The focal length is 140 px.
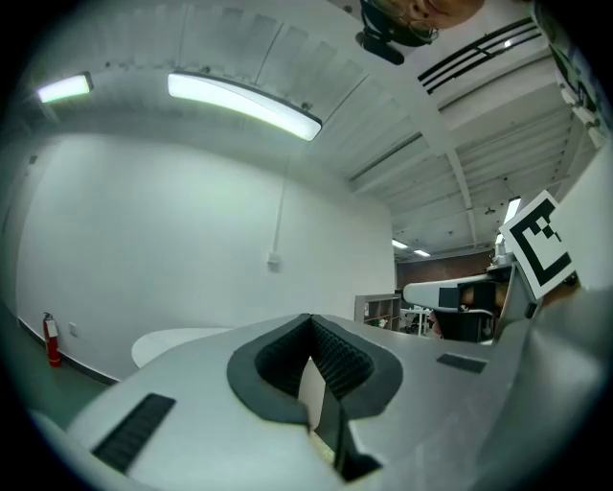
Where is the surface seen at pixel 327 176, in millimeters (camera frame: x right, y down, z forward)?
(237, -862, 1739)

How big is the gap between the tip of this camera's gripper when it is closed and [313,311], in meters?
1.364

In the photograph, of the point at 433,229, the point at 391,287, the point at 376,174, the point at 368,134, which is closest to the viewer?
the point at 368,134

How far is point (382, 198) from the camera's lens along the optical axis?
2.357 meters

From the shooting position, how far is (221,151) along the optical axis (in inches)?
43.24

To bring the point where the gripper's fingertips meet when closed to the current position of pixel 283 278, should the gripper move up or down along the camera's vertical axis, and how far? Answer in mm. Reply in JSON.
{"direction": "down", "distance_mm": 248}

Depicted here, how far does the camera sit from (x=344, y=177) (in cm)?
192.7

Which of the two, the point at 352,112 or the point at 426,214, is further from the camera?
the point at 426,214

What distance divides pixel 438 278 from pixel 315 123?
6.521 meters

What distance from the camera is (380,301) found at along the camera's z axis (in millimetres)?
1759

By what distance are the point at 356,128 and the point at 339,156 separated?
0.437m

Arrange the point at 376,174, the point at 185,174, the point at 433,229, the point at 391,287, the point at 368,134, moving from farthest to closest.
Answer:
1. the point at 433,229
2. the point at 391,287
3. the point at 376,174
4. the point at 368,134
5. the point at 185,174

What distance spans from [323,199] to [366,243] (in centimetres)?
85.2

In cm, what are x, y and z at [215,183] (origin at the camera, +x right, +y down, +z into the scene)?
(-78.2, -51.4, 104.9)

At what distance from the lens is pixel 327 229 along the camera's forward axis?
1587 mm

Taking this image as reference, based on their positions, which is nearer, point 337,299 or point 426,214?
point 337,299

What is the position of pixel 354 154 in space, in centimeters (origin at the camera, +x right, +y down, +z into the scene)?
(55.1, -106.7, 152.0)

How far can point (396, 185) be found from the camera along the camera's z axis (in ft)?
6.389

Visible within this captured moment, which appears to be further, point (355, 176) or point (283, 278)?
point (355, 176)

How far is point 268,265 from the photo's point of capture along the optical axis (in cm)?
119.1

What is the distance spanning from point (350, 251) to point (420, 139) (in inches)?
58.63

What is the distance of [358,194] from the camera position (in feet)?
6.630

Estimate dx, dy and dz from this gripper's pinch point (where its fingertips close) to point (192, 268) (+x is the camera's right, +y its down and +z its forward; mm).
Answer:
(-849, 126, 773)

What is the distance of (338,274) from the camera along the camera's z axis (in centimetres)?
157.2

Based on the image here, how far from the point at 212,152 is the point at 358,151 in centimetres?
153.3

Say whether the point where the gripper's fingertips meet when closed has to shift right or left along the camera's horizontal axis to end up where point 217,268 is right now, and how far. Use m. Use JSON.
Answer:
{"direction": "left", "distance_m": 0.691}

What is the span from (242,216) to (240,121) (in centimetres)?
102.6
